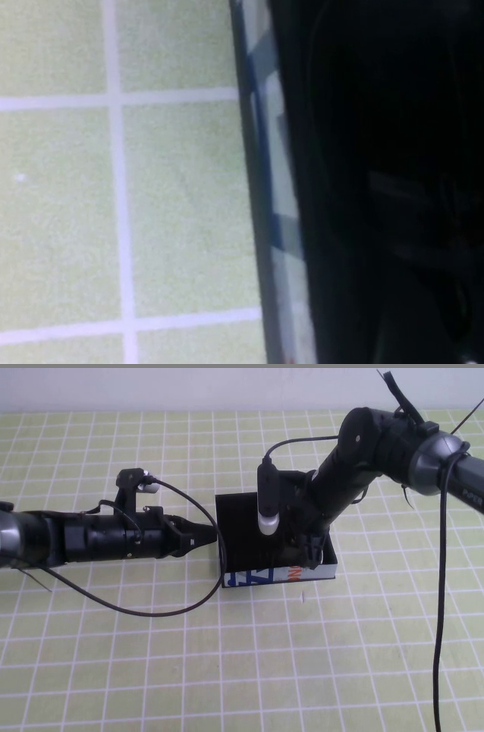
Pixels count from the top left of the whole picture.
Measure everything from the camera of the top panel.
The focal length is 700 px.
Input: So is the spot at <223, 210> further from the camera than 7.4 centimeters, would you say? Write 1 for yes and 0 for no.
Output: 1
